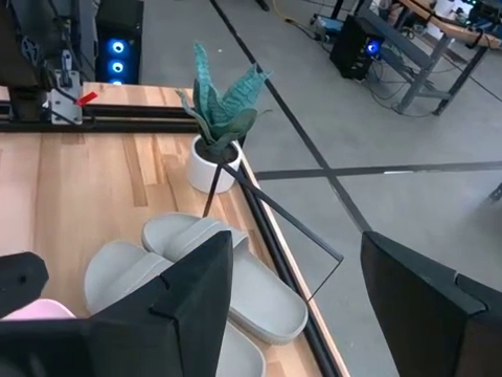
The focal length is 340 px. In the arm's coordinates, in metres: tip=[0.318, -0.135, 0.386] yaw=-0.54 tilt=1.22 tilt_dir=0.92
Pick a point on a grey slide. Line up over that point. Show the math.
Grey slide: at (269, 309)
Going straight down, the gripper lands: below the picture
Error right in the picture ~ 0.084 m
Error up in the picture ~ 0.156 m
Picture right, in the arm's axes = (cos(yaw), sin(yaw)) = (cos(-0.54), sin(-0.54)) = (0.858, -0.514)
Picture up, in the arm's axes = (-sin(yaw), cos(yaw)) = (0.514, 0.858)
Move = error right * picture right + error up * picture up = 0.084 * (0.858, -0.514) + 0.156 * (0.514, 0.858) = (0.152, 0.091) m
Target = tip + move = (0.318, -0.135) + (0.152, 0.091) = (0.470, -0.044) m
Distance to move = sqrt(0.152**2 + 0.091**2) = 0.177 m
Lined up to begin with (within 0.02 m)? 0.177 >= 0.02, so no
